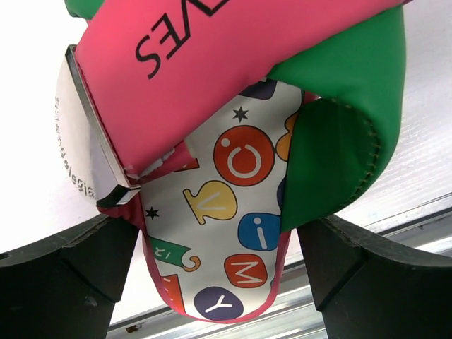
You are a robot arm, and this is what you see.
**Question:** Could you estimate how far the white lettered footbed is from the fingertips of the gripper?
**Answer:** ~2.6 cm

